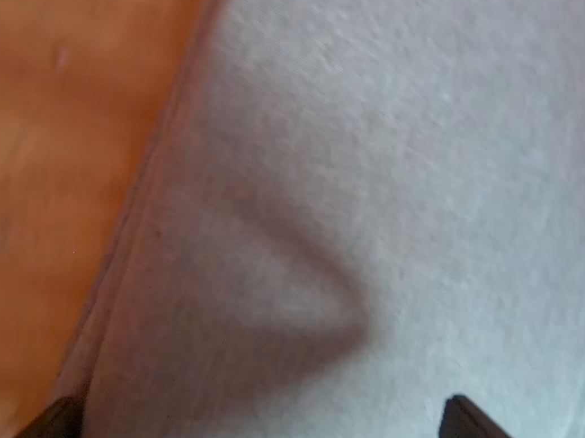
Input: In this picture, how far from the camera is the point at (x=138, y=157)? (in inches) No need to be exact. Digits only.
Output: 4
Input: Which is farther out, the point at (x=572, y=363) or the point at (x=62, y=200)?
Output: point at (x=572, y=363)
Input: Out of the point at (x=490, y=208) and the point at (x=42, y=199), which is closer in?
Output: point at (x=42, y=199)
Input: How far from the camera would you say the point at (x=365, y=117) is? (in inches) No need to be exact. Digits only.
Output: 4
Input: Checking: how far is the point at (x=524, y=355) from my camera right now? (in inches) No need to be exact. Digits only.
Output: 6
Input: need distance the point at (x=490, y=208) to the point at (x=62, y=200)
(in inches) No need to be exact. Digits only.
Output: 5
